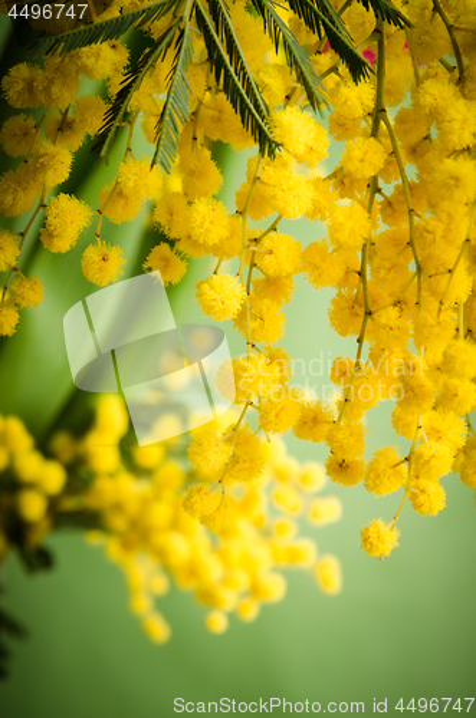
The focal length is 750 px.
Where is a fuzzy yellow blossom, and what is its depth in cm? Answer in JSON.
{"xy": [130, 190], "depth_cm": 16.4}
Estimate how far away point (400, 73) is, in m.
0.179
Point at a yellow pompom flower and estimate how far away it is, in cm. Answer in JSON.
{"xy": [299, 135], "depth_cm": 14.5}
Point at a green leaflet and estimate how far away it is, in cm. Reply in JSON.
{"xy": [174, 99], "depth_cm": 14.7}
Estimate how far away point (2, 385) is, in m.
0.236
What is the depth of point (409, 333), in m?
0.157
